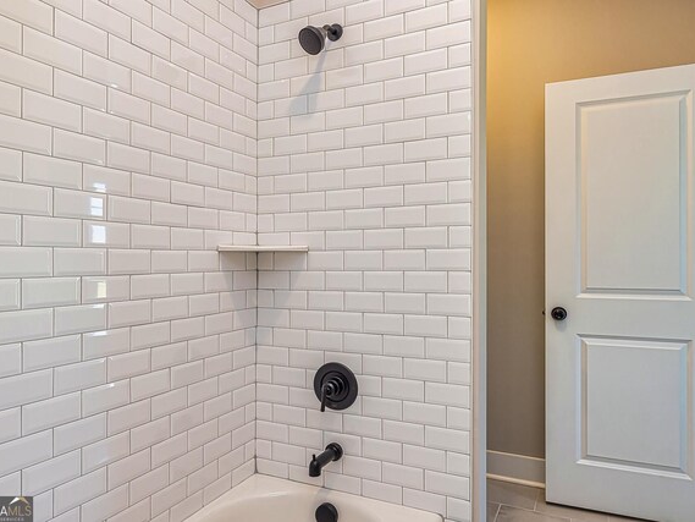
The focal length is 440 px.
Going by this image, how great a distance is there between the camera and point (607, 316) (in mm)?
2289

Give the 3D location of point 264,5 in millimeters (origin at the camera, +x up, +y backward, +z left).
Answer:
(1005, -1742, 327)

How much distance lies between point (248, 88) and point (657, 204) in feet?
6.63

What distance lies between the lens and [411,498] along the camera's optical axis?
59.1 inches

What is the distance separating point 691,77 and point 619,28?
1.60ft

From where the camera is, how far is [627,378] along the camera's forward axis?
2.25 m

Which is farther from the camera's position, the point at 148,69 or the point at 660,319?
the point at 660,319

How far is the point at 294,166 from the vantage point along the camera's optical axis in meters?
1.70

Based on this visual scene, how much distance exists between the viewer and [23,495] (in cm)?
99

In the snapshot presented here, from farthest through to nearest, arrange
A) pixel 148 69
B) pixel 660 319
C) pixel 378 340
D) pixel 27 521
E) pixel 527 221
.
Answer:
pixel 527 221 → pixel 660 319 → pixel 378 340 → pixel 148 69 → pixel 27 521

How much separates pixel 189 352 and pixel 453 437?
0.90m

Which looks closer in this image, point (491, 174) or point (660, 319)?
point (660, 319)

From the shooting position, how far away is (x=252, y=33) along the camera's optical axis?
174 cm

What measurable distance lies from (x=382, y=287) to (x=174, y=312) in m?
0.69

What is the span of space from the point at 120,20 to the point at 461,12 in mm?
1024

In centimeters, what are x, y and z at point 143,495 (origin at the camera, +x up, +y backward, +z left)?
(-68, -128, 59)

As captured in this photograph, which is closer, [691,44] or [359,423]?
[359,423]

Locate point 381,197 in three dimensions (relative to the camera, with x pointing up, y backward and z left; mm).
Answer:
(221, -1544, -119)

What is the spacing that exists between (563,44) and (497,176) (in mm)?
797

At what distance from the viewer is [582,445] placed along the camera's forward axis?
233cm

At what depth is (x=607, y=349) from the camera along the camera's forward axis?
2.29 metres

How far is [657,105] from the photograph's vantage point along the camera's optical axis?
2.20 meters

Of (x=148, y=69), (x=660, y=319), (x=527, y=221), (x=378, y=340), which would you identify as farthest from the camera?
(x=527, y=221)
